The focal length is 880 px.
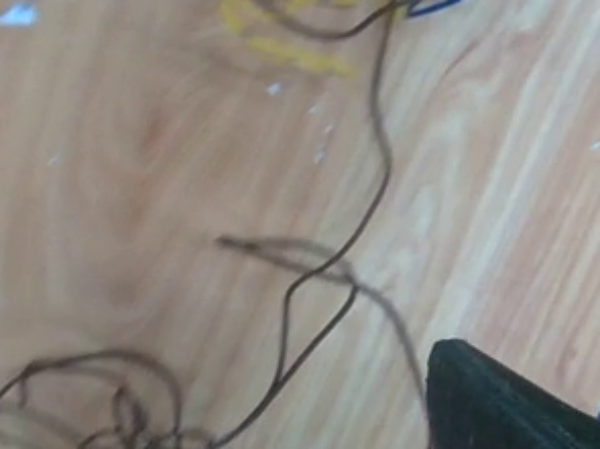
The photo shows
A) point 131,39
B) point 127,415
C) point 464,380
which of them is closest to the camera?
point 464,380

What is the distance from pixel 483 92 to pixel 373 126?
0.036 meters

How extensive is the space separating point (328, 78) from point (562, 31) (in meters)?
0.073

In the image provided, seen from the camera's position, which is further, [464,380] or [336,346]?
[336,346]

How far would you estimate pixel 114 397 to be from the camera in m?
0.300

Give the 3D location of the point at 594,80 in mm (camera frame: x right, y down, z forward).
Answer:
(90, -45, 283)

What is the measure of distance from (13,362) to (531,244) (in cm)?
17.9

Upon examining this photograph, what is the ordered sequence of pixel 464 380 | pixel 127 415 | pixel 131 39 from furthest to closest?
pixel 127 415, pixel 131 39, pixel 464 380

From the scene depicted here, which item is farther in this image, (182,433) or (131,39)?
(182,433)

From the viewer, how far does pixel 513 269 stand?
293 millimetres

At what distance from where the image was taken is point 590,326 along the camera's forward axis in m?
0.296

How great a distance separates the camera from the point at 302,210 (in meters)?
0.289

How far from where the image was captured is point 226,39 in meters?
0.280

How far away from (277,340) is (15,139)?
111mm

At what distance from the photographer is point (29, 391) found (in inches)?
11.78

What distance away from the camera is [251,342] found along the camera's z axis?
29.7 cm

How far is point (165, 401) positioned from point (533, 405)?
20.6 centimetres

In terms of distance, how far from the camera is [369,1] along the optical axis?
10.96 inches

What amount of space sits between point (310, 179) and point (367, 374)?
0.226 ft

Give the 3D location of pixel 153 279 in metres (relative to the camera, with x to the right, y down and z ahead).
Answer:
(-0.050, 0.019, 0.293)

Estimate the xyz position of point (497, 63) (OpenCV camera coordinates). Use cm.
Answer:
(6.0, -5.0, 28.2)

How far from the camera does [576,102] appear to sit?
28.4cm
